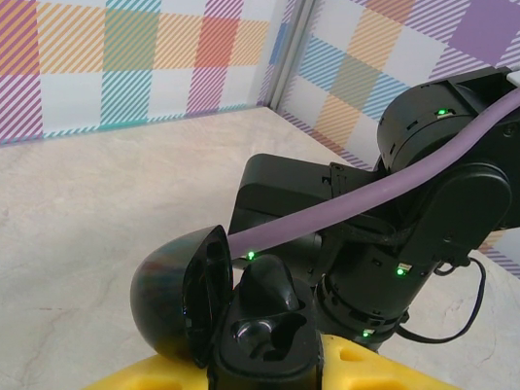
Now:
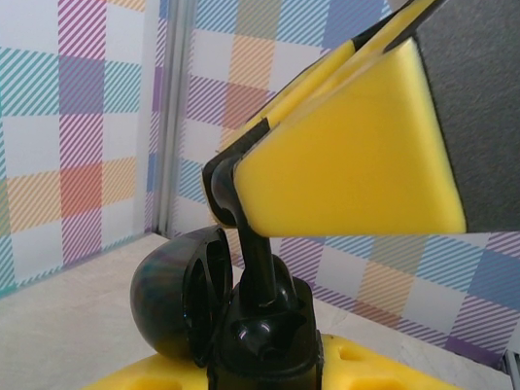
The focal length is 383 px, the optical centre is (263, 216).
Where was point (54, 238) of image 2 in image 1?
[184, 86]
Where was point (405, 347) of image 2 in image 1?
[492, 272]
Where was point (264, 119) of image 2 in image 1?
moved
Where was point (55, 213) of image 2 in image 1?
[190, 61]
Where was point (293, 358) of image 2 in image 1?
on the gripper
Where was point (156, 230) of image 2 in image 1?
[267, 104]
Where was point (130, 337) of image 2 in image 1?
hidden
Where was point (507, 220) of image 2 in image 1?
moved
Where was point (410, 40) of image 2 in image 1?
moved
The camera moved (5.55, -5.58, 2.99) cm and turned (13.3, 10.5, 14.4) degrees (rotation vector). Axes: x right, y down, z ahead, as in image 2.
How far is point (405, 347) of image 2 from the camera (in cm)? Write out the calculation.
Match in image 1: (492, 272)
Lens distortion: small
Without the rotation = (492, 272) rotated by (-13.3, -10.5, -14.4) degrees = (430, 308)
Parallax in y = 308 − 347 = -39 px
Pixels from centre = 308 − 216 = 92 px
Depth = (focal length × move down − pixels from centre × move ahead) / parallax = (383 × (-5.58) − 92 × 2.99) / (-39) = (-2137.14 − 275.08) / (-39) = -2412.22 / (-39) = 61.9 cm
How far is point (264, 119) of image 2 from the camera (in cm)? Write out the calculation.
Match in image 1: it moved, so can't triangulate
Depth ≈ 9.5 cm
